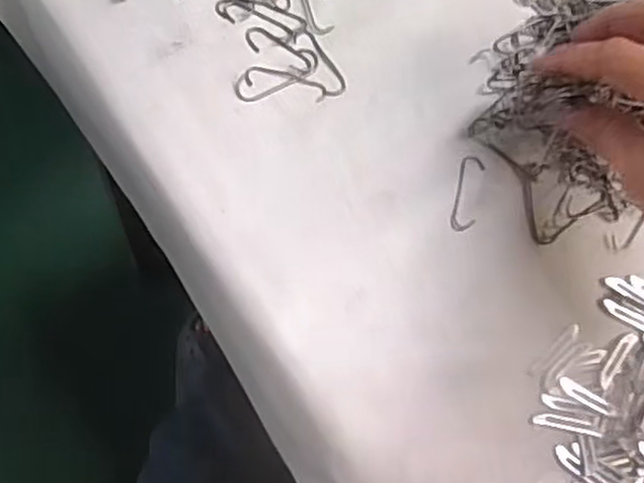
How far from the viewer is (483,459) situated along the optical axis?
36.2cm

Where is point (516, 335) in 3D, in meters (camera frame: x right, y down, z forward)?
(0.098, 0.050, 0.380)

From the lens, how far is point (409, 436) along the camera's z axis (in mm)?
355

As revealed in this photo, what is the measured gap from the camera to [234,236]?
1.191ft

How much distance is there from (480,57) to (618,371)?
0.184 metres

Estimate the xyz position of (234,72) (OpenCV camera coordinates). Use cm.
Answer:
(-5.0, -9.3, 38.7)

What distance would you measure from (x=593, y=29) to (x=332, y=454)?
24.3 centimetres

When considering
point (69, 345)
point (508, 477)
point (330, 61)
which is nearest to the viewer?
point (508, 477)

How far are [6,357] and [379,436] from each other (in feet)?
3.422

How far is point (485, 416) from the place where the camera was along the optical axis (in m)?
0.369

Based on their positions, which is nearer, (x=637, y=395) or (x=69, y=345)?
(x=637, y=395)

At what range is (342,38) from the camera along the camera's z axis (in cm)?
40.3

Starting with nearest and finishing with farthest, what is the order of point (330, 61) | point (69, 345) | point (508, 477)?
point (508, 477) < point (330, 61) < point (69, 345)

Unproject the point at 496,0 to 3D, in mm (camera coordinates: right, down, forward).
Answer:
(95, -136, 427)

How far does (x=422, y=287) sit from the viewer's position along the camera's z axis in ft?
1.235

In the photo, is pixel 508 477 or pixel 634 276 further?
pixel 634 276

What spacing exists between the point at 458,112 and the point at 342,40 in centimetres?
7.6

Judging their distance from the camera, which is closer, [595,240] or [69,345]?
[595,240]

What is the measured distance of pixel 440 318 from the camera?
1.227ft

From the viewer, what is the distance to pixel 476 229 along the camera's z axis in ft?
1.277

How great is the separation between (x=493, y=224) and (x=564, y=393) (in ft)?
0.309

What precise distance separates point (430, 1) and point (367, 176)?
112 millimetres

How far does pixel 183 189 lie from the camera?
363 millimetres
